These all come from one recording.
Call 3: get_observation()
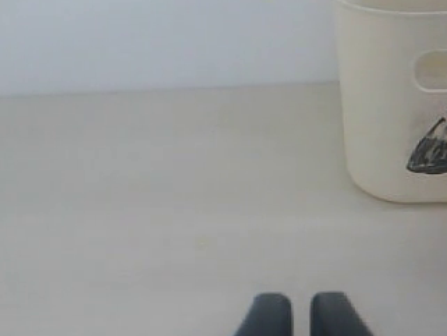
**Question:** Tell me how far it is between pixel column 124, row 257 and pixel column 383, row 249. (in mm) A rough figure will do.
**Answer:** 166 mm

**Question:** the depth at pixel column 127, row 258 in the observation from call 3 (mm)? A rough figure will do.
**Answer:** 449 mm

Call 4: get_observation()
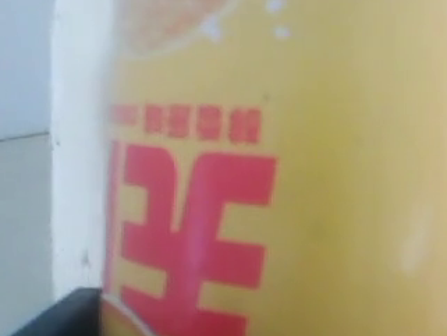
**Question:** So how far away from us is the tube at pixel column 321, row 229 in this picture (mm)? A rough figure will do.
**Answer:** 80 mm

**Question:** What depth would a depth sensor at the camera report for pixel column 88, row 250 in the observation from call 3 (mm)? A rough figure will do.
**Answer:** 461 mm

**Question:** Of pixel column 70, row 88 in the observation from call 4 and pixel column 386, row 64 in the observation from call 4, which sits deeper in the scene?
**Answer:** pixel column 70, row 88 in the observation from call 4

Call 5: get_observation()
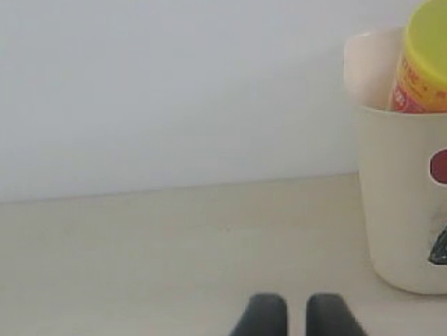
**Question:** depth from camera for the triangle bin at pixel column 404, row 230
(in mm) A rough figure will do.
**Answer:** 445 mm

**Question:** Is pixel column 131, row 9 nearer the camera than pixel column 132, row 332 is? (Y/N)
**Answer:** N

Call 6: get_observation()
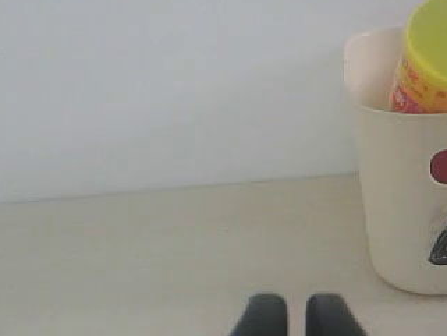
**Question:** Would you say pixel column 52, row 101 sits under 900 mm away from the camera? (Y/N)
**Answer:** Y

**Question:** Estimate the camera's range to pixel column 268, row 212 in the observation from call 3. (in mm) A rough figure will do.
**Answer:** 477 mm

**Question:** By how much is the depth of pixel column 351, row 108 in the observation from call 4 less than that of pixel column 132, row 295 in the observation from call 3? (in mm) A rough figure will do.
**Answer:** 339 mm

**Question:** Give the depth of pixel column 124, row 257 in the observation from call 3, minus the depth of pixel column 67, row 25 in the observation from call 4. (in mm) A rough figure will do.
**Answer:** 153 mm

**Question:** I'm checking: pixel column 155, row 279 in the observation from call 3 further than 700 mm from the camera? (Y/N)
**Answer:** N

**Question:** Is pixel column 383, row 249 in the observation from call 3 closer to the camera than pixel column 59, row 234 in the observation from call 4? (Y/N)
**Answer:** N

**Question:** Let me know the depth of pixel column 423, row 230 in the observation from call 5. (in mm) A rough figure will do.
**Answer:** 440 mm

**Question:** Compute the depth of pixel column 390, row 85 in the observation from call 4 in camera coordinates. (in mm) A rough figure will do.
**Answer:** 80 mm

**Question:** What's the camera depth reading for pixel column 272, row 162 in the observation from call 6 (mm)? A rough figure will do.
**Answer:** 680 mm

